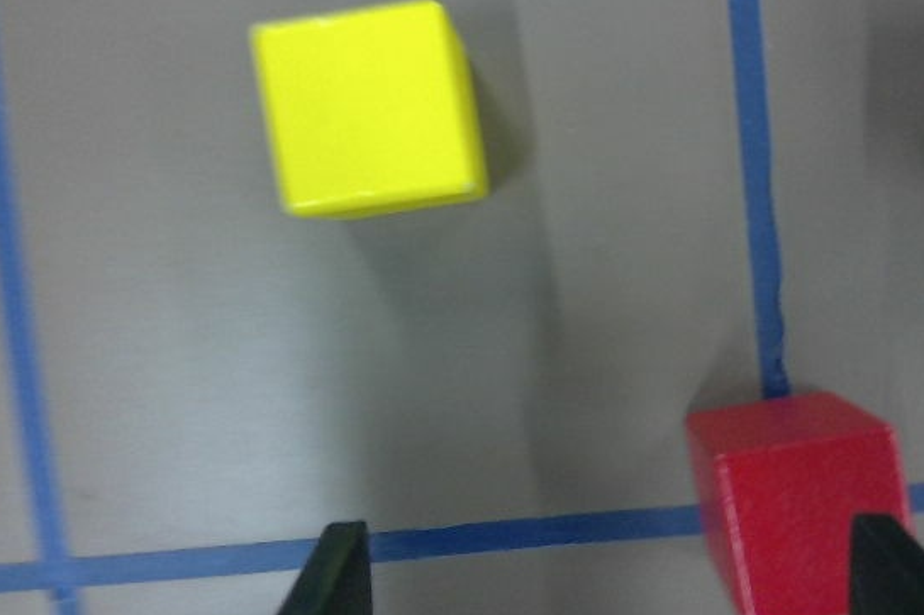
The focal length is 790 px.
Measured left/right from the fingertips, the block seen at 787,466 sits 2.0 in right.
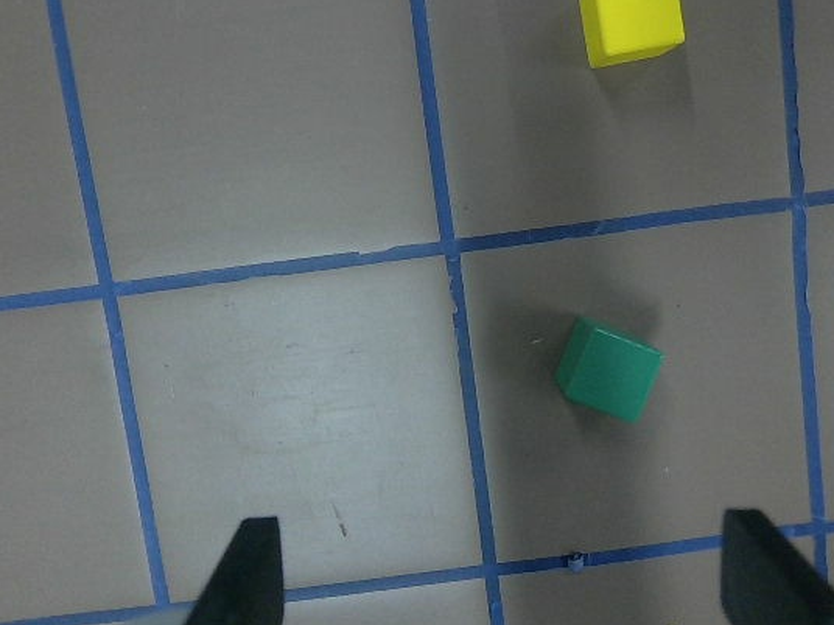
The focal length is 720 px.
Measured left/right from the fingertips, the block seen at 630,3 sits 3.9 in right.
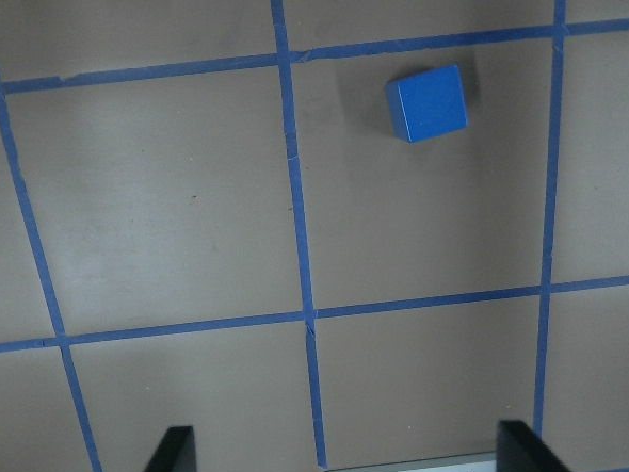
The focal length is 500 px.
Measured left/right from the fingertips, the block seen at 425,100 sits 3.2 in right.
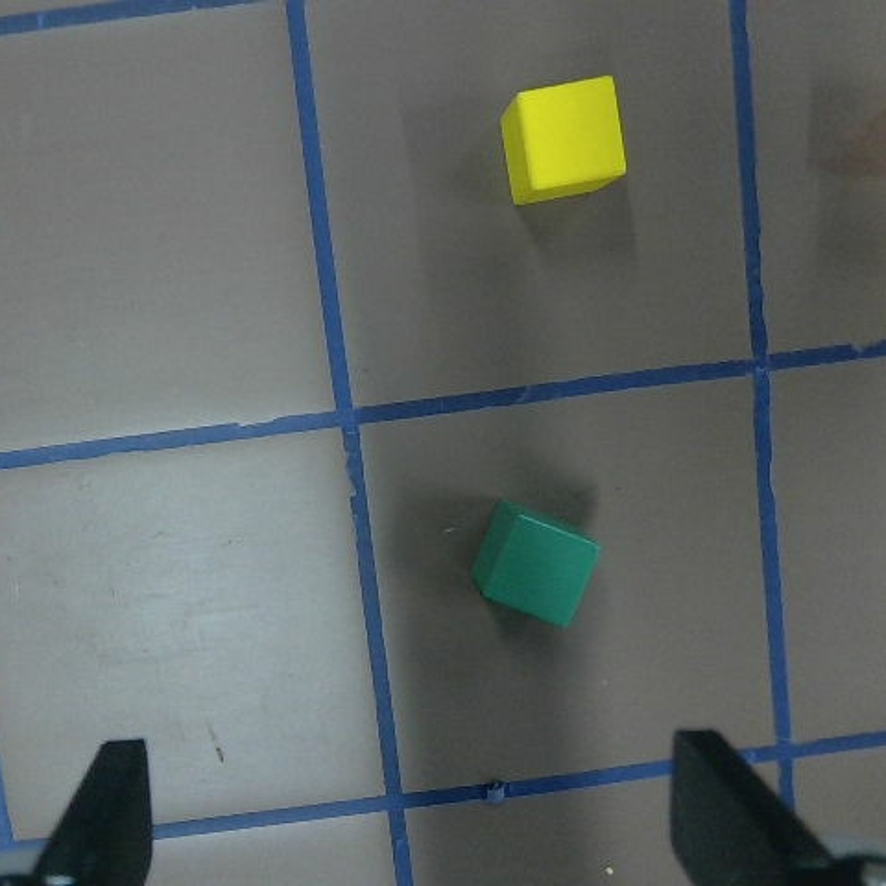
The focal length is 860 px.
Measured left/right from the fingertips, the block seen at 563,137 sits 3.9 in right.
